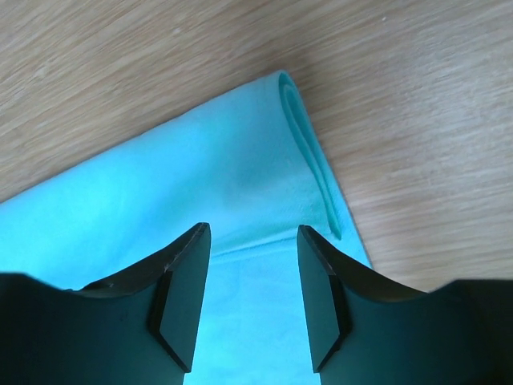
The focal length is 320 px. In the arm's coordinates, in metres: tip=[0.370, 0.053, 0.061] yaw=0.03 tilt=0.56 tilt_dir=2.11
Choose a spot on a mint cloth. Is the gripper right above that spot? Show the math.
Mint cloth: pixel (239, 164)
Spot straight below the gripper: (273, 197)
Gap right in the image ≈ -0.017 m
Gap up in the image ≈ 0.022 m
Image right, in the arm's axes = (cos(yaw), sin(yaw)) = (cos(0.03), sin(0.03)) = (1.000, 0.030)
Image up, in the arm's axes = (-sin(yaw), cos(yaw)) = (-0.030, 1.000)
Move = gap right * image right + gap up * image up = -0.017 * (1.000, 0.030) + 0.022 * (-0.030, 1.000) = (-0.018, 0.021) m
Goal = tip + move = (0.370, 0.053) + (-0.018, 0.021) = (0.352, 0.074) m
Distance to move = sqrt((-0.018)^2 + 0.021^2) = 0.028 m
Lined up (within 0.02 m)? 0.028 >= 0.02, so no
